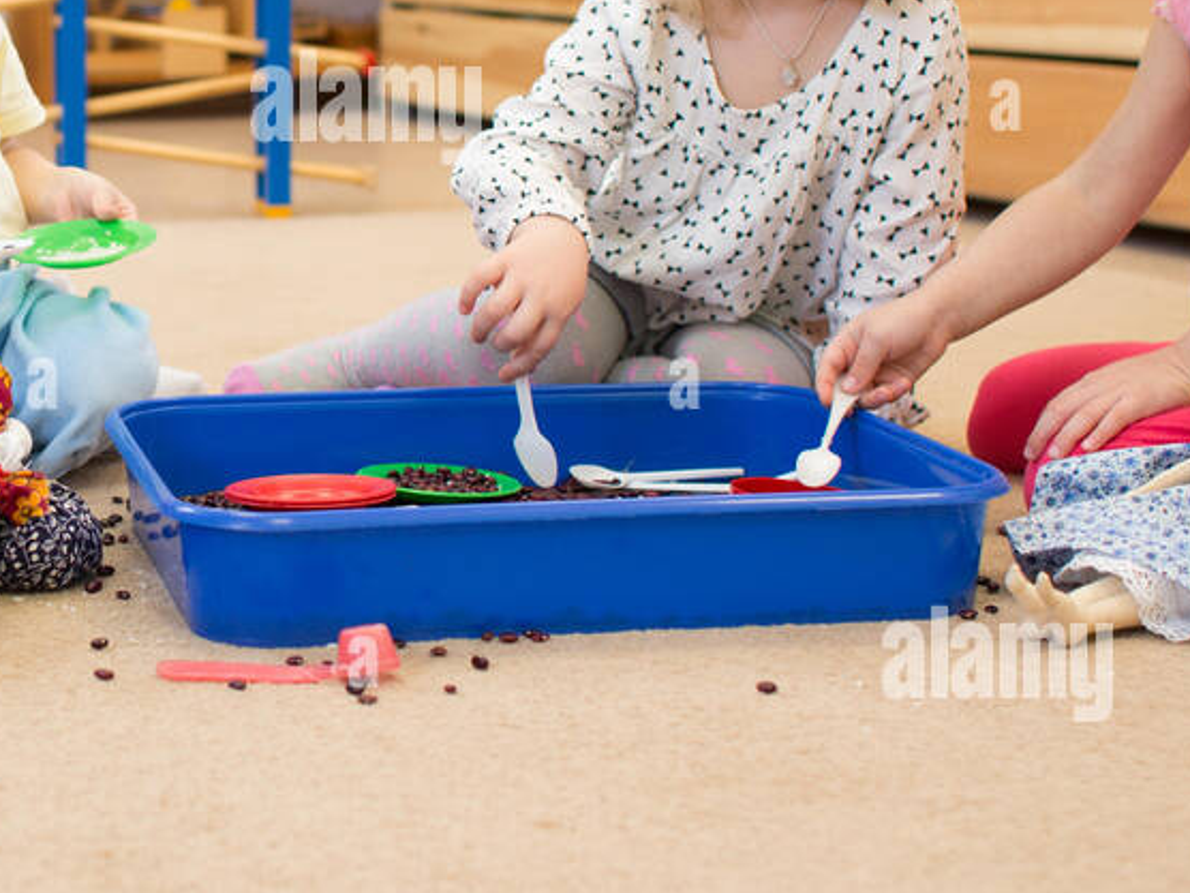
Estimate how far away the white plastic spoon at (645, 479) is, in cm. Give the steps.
Edge pixels: (569, 473), (740, 477)
Actual size parallel to the image plane: about 9.6 cm
Apparent size = sqrt((740 - 569)^2 + (477 - 473)^2) = 171 px
Focal length: about 2300 px
Distance from the camera = focal length * actual size / apparent size = 2300 * 9.6 / 171 = 129.1 cm
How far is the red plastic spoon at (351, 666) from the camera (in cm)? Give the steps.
Edge pixels: (158, 677), (395, 646)
Actual size parallel to the image plane: about 11.1 cm
Apparent size = sqrt((395 - 158)^2 + (677 - 646)^2) = 239 px
Distance from the camera = focal length * actual size / apparent size = 2300 * 11.1 / 239 = 106.8 cm
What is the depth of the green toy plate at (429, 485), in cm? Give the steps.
Edge pixels: (359, 476), (512, 476)
Actual size parallel to the image plane: about 8.3 cm
Apparent size = 512 - 359 = 153 px
Distance from the camera = focal length * actual size / apparent size = 2300 * 8.3 / 153 = 124.8 cm
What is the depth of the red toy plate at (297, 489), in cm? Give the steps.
Edge pixels: (221, 492), (395, 492)
Actual size parallel to the image plane: about 9.3 cm
Apparent size = 395 - 221 = 174 px
Distance from the camera = focal length * actual size / apparent size = 2300 * 9.3 / 174 = 122.9 cm
